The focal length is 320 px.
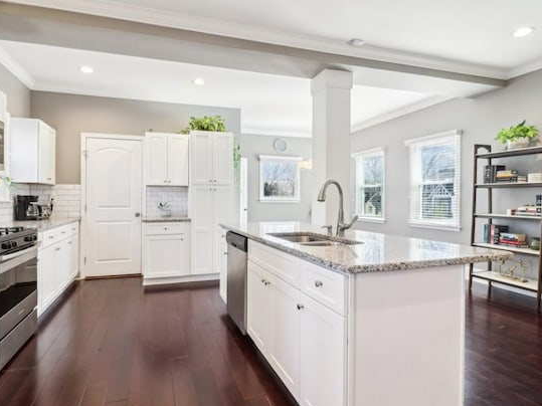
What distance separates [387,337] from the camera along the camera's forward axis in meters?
1.44

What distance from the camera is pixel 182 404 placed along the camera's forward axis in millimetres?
1837

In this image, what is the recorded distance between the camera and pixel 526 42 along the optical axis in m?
3.44

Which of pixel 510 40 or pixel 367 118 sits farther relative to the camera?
pixel 367 118

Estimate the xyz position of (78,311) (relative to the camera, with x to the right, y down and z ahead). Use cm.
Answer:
(-203, 114, 329)

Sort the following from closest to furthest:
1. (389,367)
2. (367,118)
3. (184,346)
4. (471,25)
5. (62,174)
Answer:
(389,367), (184,346), (471,25), (62,174), (367,118)

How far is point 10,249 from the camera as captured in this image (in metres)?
2.23

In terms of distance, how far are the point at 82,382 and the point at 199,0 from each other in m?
2.86

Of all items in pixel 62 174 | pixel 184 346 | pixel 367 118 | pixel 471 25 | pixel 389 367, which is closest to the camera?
pixel 389 367

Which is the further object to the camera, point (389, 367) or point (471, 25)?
point (471, 25)

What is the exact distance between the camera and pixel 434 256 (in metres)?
1.58

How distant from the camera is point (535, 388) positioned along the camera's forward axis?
6.91ft

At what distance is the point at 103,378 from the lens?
6.79ft

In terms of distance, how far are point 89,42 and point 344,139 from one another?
2.59m

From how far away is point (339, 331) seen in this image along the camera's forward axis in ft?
4.59

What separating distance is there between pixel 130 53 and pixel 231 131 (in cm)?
264

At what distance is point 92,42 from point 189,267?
2.93 meters

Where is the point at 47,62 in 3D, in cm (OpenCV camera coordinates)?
(-267, -167, 373)

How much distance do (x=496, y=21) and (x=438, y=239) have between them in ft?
10.6

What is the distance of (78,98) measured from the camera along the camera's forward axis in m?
4.64

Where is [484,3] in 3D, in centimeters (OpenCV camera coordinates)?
(170, -160, 272)

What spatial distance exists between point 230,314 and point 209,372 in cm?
86

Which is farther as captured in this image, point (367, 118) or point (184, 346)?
point (367, 118)
